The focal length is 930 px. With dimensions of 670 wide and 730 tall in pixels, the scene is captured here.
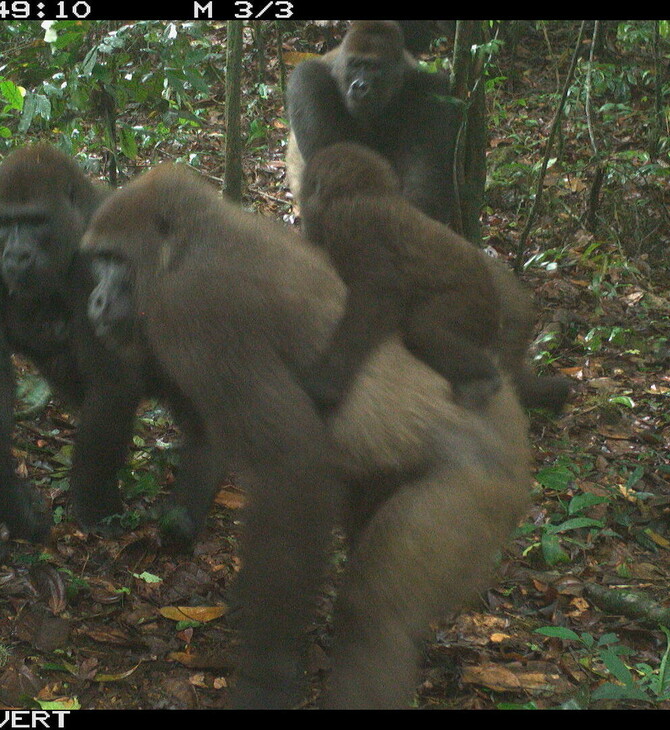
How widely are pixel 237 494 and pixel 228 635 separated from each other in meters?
1.14

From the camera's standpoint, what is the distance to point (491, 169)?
8.04m

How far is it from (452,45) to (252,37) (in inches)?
88.8

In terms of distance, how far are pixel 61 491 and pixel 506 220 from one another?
15.1 ft

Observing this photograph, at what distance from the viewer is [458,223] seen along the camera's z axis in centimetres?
596

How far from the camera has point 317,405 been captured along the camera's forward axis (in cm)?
316

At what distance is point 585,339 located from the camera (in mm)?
6297

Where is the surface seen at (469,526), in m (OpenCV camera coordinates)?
(0.44, 0.53, 3.04)

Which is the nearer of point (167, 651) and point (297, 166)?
point (167, 651)

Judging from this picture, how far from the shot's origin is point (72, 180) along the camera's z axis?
4.36 m

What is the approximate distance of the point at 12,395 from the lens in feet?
13.4

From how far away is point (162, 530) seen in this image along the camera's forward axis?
13.7ft

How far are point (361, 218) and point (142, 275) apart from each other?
0.83 m

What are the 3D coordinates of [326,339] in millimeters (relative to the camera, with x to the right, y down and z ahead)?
(-30, -89, 3227)

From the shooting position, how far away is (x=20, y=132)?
17.6 feet

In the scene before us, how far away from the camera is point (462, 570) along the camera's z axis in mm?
3035

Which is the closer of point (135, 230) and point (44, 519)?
point (135, 230)

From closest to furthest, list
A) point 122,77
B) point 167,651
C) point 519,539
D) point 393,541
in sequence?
point 393,541 → point 167,651 → point 519,539 → point 122,77

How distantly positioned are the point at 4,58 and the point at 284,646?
477 centimetres

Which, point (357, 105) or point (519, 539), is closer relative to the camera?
point (519, 539)

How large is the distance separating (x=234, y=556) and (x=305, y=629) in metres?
1.33

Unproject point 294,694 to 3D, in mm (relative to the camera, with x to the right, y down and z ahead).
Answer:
(-128, 1043, 2941)

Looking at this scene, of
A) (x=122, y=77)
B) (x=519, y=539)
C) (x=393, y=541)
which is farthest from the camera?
(x=122, y=77)
